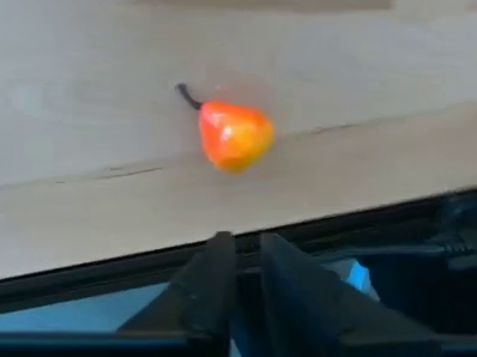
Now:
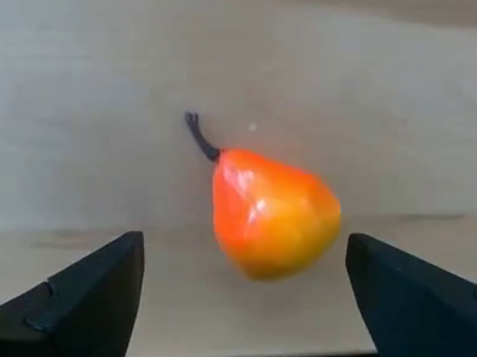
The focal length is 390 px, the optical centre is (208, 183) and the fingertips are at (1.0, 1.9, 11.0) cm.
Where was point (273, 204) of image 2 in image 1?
[234, 128]
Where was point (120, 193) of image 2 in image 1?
[143, 138]
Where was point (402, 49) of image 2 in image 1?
[297, 30]
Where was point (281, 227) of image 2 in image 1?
[241, 139]
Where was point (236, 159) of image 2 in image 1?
[211, 107]
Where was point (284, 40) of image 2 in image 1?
[227, 33]
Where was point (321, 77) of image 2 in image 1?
[252, 52]
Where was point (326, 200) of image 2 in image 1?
[264, 121]
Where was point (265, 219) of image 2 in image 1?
[231, 136]
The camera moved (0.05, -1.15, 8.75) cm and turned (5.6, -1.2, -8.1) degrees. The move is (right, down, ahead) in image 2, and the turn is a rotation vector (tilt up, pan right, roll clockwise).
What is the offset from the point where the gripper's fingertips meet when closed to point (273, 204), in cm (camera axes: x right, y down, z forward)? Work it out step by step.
Same point in image 1: (234, 128)
Lens distortion: small
Without the rotation = (234, 128) rotated by (-5.6, 1.2, 8.1) degrees = (247, 171)
Shift in y = 171 - 204 = -33 px
Pixels from centre = 171 - 183 = -12 px
Depth = (focal length × move down - pixels from centre × move ahead) / shift = (390 × (-1.15) - (-12) × 8.75) / (-33) = (-448.5 - (-105)) / (-33) = -343.5 / (-33) = 10.4 cm
Right of the camera = (x - centre x) × depth / focal length = (273 - 208) × 10.4 / 390 = 1.7 cm
Down from the camera = (y - centre y) × depth / focal length = (204 - 183) × 10.4 / 390 = 0.6 cm
From the fingertips = (right, down, depth) - fingertips = (1.7, 0.6, 10.4) - (1.0, 1.9, 11.0) = (0.7, -1.3, -0.6) cm
Would the fingertips close on that exact spot? maybe
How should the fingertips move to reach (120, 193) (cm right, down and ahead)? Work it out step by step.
Same point in image 1: (143, 138)
Lens distortion: small
Without the rotation = (143, 138) rotated by (-5.6, 1.2, 8.1) degrees = (156, 168)
Shift in x = 156 - 120 = 36 px
Pixels from centre = 156 - 208 = -52 px
Depth = (focal length × move right - pixels from centre × move ahead) / shift = (390 × 0.05 - (-52) × 8.75) / 36 = (19.5 - (-455)) / 36 = 474.5 / 36 = 13.2 cm
Right of the camera = (x - centre x) × depth / focal length = (120 - 208) × 13.2 / 390 = -3.0 cm
Down from the camera = (y - centre y) × depth / focal length = (193 - 183) × 13.2 / 390 = 0.3 cm
From the fingertips = (right, down, depth) - fingertips = (-3.0, 0.3, 13.2) - (1.0, 1.9, 11.0) = (-4.0, -1.6, 2.2) cm
Would the fingertips close on that exact spot? no
